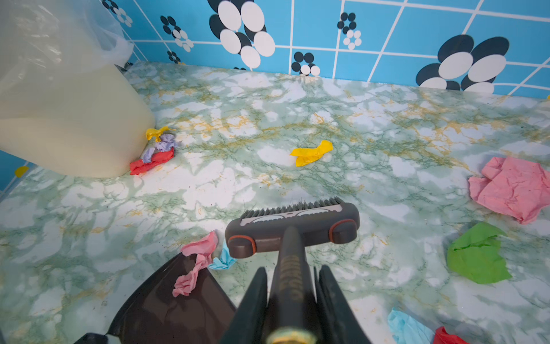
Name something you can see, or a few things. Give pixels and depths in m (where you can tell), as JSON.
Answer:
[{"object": "light blue scrap", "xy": [221, 261], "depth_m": 0.307}, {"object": "brush", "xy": [291, 230]}, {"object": "pink scrap", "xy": [200, 261], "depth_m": 0.300}]

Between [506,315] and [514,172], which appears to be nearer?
[506,315]

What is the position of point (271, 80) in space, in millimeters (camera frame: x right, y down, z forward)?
(-49, -215, 516)

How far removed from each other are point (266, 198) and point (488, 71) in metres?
0.516

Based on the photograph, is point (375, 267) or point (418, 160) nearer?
point (375, 267)

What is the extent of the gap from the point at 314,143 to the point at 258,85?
0.231 m

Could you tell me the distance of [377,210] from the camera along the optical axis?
0.329 metres

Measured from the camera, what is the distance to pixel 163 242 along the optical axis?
0.333m

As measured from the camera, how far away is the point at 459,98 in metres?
0.431

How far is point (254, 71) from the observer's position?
1.775 ft

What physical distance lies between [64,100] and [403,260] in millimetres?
550

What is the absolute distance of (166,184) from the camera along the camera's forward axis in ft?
1.278

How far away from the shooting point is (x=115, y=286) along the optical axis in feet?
1.008

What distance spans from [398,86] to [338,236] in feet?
1.411

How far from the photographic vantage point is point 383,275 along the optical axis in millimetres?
284

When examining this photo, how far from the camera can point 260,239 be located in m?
0.180

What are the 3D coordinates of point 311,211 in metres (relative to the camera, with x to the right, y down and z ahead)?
(0.023, 0.044, 0.199)

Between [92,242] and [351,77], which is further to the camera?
[351,77]
